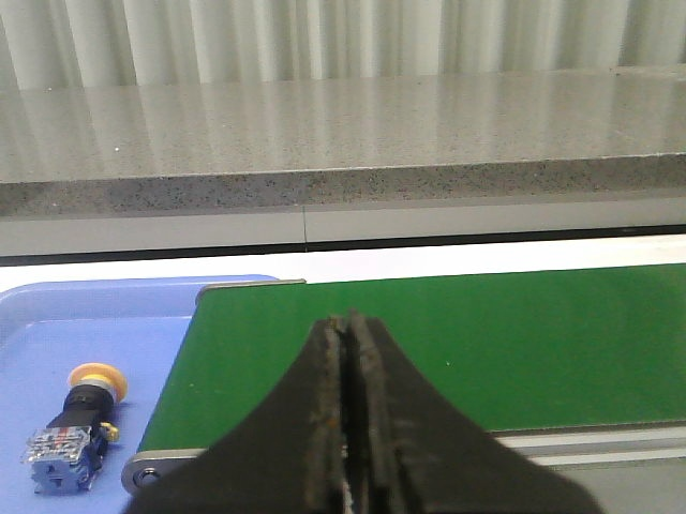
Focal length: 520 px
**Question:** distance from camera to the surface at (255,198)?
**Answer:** ~552 millimetres

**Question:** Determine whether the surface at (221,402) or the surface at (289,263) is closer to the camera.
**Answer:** the surface at (221,402)

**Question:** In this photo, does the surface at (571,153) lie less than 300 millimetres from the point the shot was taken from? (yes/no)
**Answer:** no

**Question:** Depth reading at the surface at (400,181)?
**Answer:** ~547 millimetres

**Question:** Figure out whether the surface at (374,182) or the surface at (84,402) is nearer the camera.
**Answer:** the surface at (84,402)

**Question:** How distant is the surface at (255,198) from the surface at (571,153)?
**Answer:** ~336 millimetres

